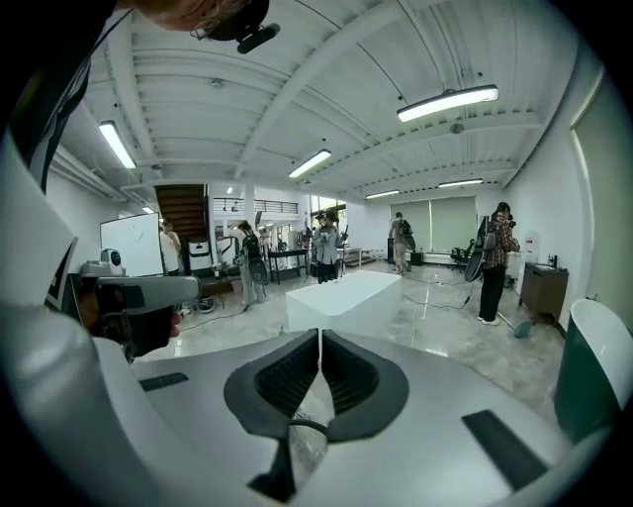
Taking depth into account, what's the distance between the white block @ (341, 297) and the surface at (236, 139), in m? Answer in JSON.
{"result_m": 2.97}
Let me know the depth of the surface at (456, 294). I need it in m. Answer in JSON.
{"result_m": 2.37}
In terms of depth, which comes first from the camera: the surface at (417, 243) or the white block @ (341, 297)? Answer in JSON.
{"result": "white block @ (341, 297)"}
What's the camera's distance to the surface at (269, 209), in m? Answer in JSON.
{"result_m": 5.12}
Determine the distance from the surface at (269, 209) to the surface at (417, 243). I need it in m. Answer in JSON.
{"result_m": 5.85}
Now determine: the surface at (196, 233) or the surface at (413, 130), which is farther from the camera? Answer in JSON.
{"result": "surface at (196, 233)"}
